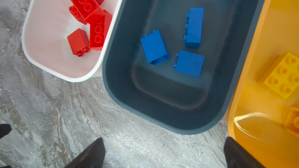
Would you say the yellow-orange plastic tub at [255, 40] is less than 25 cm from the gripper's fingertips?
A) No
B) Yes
B) Yes
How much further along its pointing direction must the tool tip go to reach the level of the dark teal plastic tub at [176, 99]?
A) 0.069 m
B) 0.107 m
B) 0.107 m
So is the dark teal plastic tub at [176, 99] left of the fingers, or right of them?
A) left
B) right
B) right
